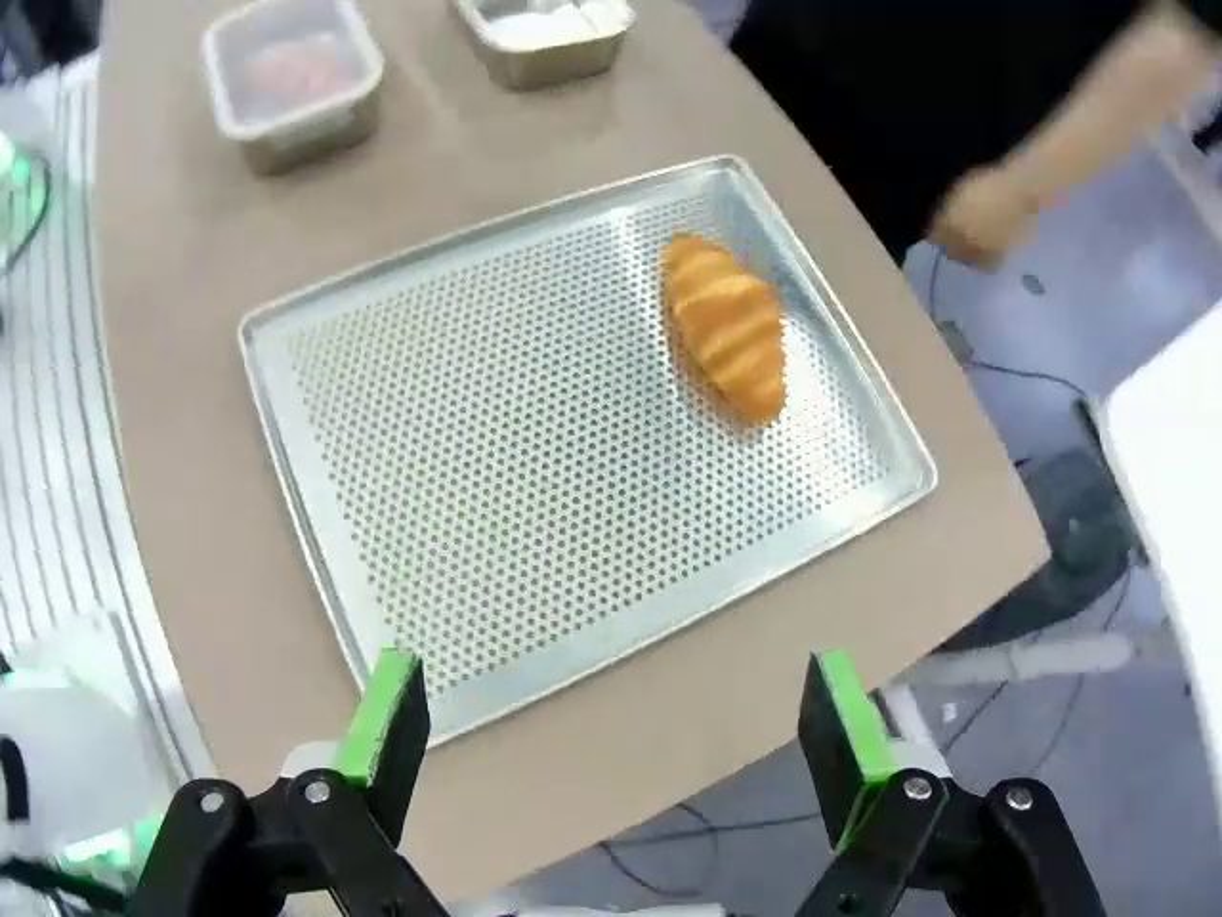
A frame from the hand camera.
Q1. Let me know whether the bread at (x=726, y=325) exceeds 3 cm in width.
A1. Yep.

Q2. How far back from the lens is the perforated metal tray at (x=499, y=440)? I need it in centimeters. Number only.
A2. 42.9

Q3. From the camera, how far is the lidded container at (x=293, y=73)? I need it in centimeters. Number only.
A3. 46.3

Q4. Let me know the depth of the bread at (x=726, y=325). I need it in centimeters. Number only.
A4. 42.7

